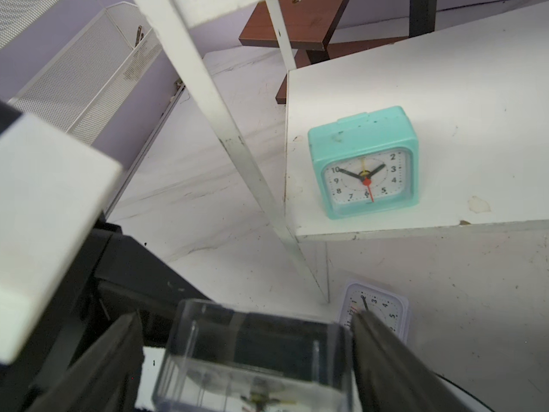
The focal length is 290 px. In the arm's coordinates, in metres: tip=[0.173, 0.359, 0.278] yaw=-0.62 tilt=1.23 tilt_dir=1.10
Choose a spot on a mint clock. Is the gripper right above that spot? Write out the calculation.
Mint clock: pixel (364, 149)
Spot straight below the gripper: (245, 328)
Gap right in the picture ≈ 0.058 m
Gap up in the picture ≈ 0.092 m
Picture right, in the arm's axes = (cos(yaw), sin(yaw)) = (cos(-0.62), sin(-0.62)) = (0.814, -0.581)
Picture up, in the arm's axes = (-sin(yaw), cos(yaw)) = (0.581, 0.814)
Move = gap right × picture right + gap up × picture up = 0.058 × (0.814, -0.581) + 0.092 × (0.581, 0.814) = (0.101, 0.041) m
Target = tip + move = (0.173, 0.359) + (0.101, 0.041) = (0.274, 0.400) m
Distance to move = √(0.101² + 0.041²) = 0.109 m
Lined up (within 0.02 m)? 0.109 ≥ 0.02, so no
